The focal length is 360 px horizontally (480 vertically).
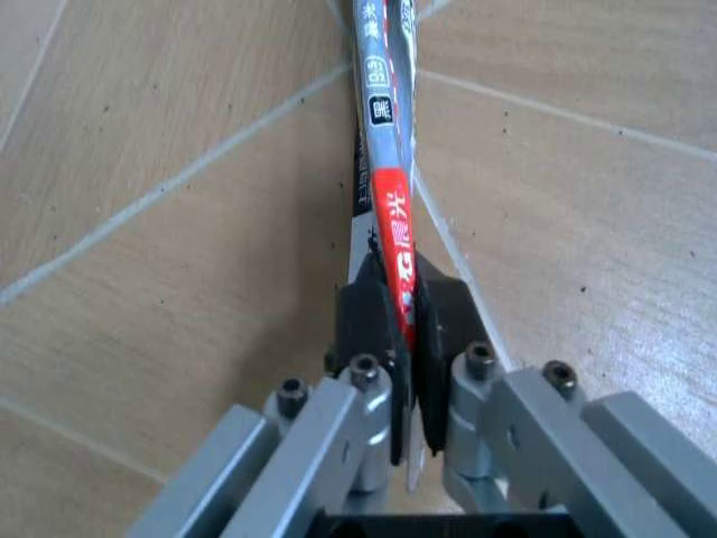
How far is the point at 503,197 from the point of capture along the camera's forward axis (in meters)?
0.141

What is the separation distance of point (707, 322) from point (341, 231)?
5.34 inches

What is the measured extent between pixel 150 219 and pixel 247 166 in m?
0.043

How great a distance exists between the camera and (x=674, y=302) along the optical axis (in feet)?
0.428

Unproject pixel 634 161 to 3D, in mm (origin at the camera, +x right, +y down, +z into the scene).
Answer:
(110, -33, 141)

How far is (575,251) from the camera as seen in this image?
0.136 m

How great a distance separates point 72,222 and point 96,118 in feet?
0.121

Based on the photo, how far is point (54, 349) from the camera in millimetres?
140

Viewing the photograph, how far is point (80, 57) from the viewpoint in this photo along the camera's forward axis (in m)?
0.165

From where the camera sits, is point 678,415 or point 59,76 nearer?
point 678,415

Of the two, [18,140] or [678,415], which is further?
[18,140]

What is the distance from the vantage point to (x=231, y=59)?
0.523ft

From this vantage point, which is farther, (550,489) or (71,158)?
(71,158)

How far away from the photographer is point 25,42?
0.551ft

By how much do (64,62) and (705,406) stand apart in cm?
28.1

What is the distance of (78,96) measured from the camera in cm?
16.1

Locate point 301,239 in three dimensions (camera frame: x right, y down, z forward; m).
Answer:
(-0.021, -0.010, 0.143)

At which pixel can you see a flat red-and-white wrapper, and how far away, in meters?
[392,174], 0.125 meters
